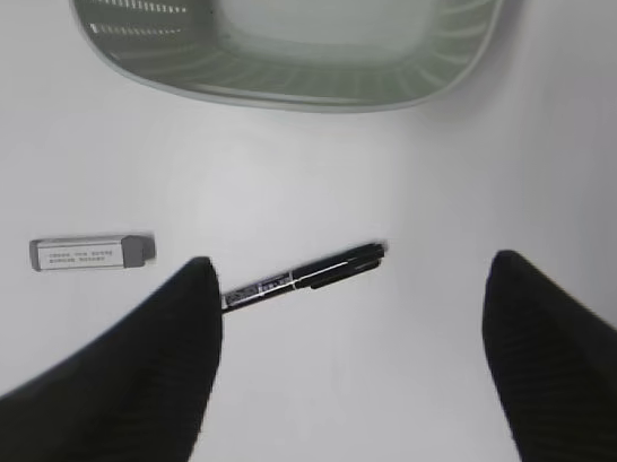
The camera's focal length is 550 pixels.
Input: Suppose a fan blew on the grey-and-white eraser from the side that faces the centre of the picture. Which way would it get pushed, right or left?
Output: left
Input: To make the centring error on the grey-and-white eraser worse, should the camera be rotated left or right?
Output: right
